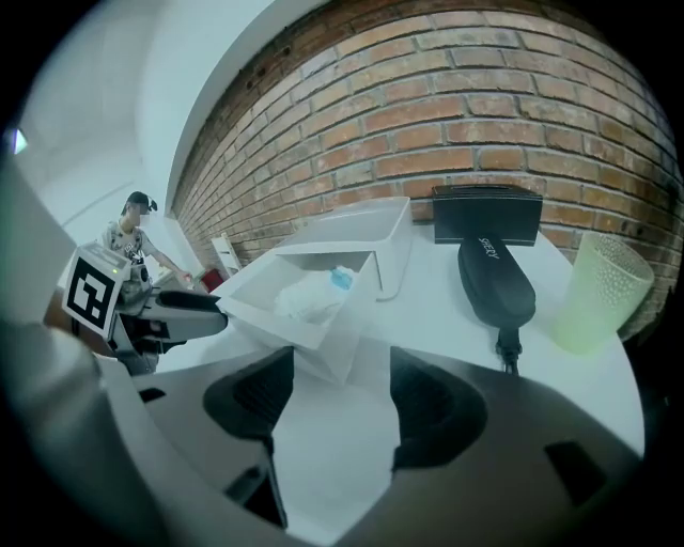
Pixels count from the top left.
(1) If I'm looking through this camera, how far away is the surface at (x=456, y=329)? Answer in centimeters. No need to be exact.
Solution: It's roughly 14 cm from the lens.
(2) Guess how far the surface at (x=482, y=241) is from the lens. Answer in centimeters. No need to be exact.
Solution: It's about 16 cm away.
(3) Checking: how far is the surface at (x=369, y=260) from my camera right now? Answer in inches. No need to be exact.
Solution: The surface at (x=369, y=260) sits about 6 in away.
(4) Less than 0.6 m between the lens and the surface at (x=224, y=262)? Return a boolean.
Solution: False
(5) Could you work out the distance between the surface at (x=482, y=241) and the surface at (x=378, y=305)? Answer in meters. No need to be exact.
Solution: Looks like 0.15 m.
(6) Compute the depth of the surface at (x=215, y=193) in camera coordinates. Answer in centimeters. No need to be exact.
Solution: Approximately 76 cm.
